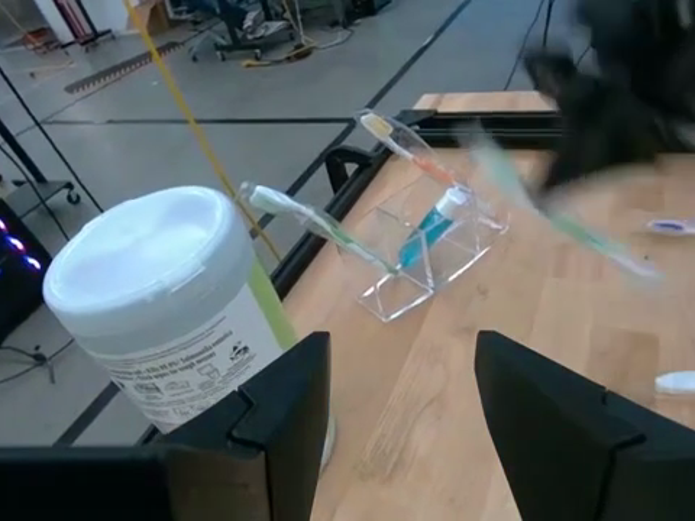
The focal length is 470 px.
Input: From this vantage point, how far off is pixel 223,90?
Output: Estimated at 3932 mm.
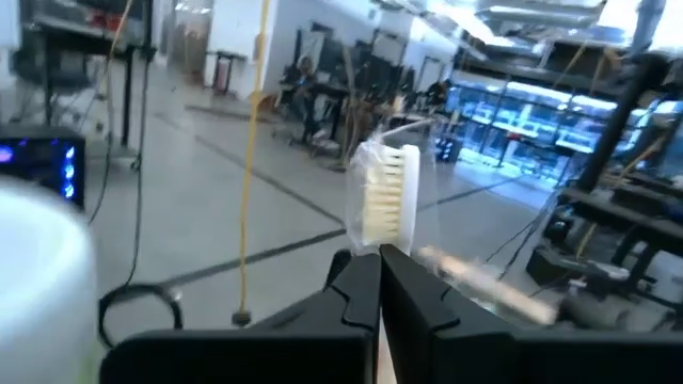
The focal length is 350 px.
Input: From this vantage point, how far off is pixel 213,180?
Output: Estimated at 3012 mm.
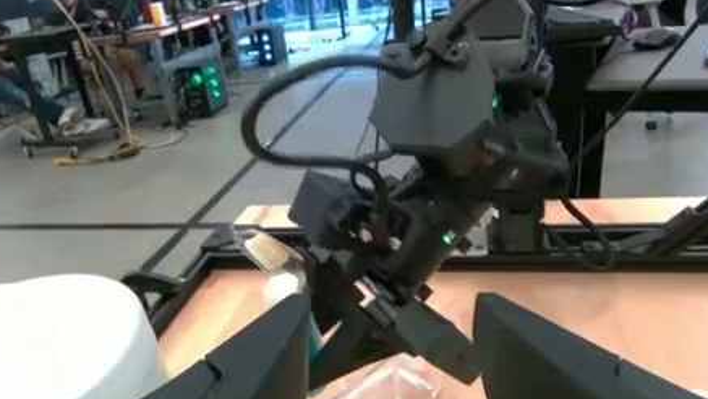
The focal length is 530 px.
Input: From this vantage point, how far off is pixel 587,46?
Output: Estimated at 975 mm.
